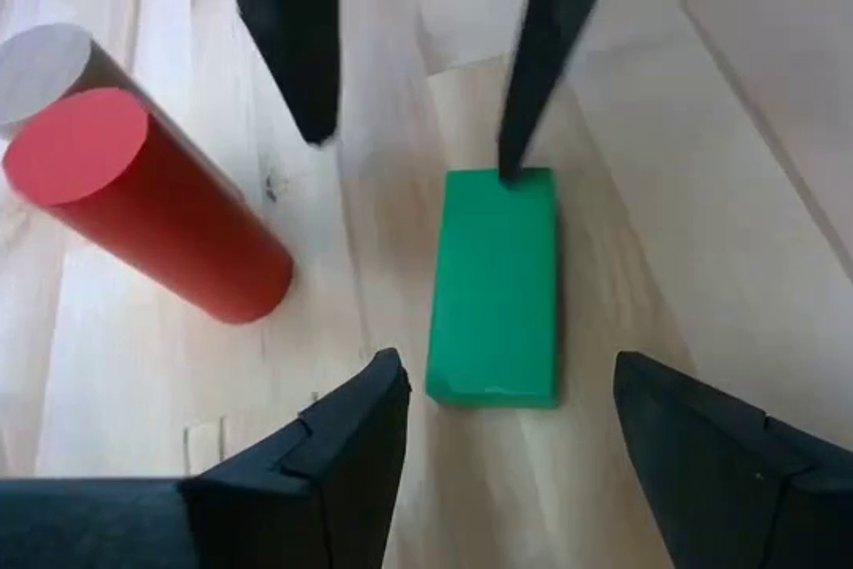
Based on the photo, the length of the green block is estimated at 6 cm.
The green block has a width of 3 cm.
Edge to edge, the red cylinder spans 3 cm.
